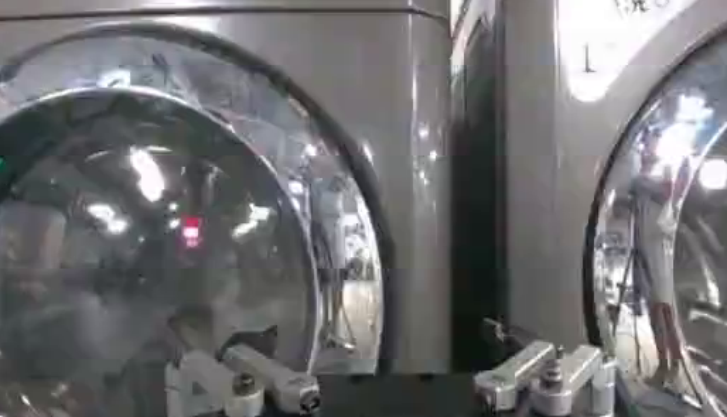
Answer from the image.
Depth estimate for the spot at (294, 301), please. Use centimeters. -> 51.4 centimeters
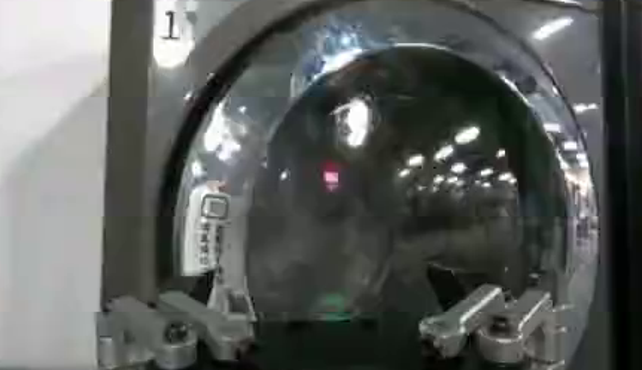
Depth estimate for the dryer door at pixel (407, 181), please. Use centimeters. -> 62.2 centimeters
